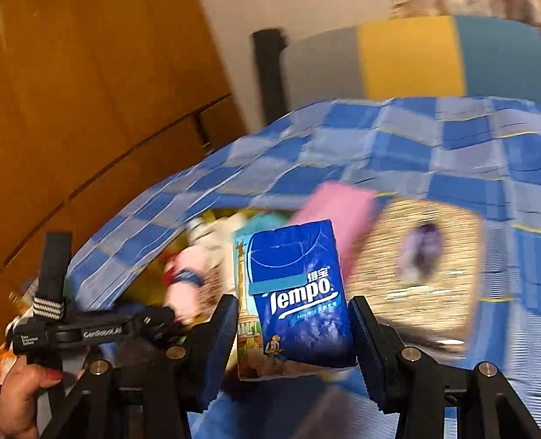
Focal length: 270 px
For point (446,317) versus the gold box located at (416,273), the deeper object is the gold box located at (416,273).
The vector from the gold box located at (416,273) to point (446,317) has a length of 0.046 m.
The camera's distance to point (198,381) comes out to 0.068 m.
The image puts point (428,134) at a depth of 0.619 m.
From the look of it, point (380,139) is 0.636 m from the camera.
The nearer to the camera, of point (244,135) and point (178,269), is point (178,269).
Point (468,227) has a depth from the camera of 0.211 m.
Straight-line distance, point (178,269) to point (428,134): 0.684 m.
